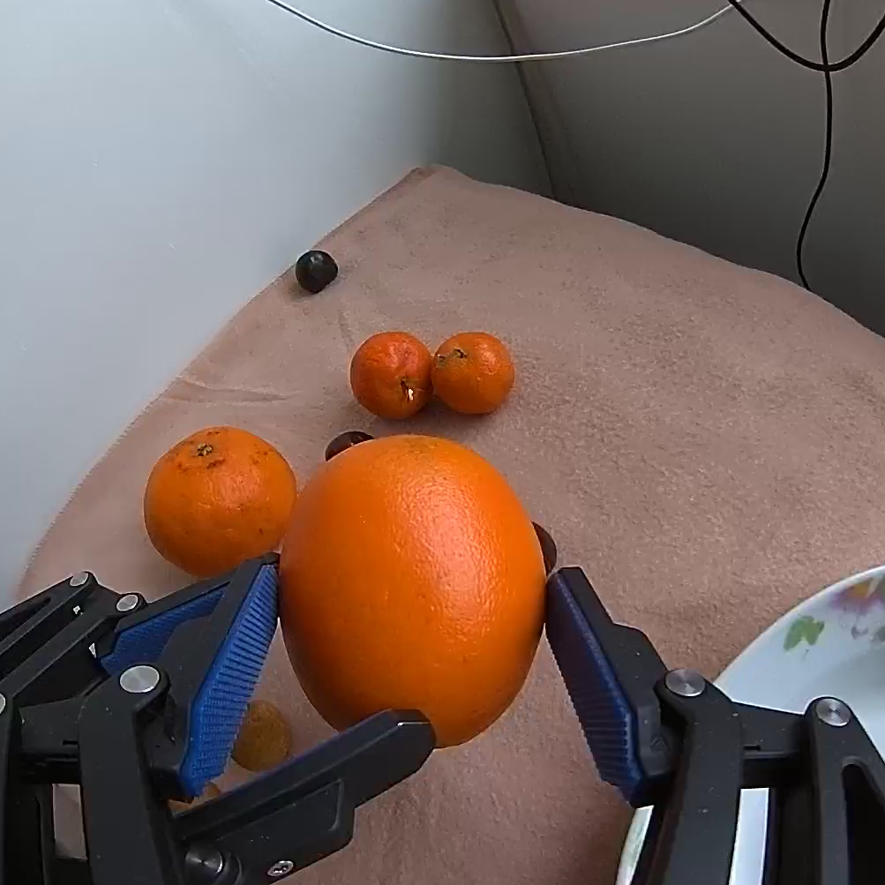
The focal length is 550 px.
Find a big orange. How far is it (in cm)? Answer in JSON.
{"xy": [409, 553], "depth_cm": 10.1}
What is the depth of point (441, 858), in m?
0.148
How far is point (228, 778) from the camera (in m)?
0.191
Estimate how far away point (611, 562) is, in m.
0.189
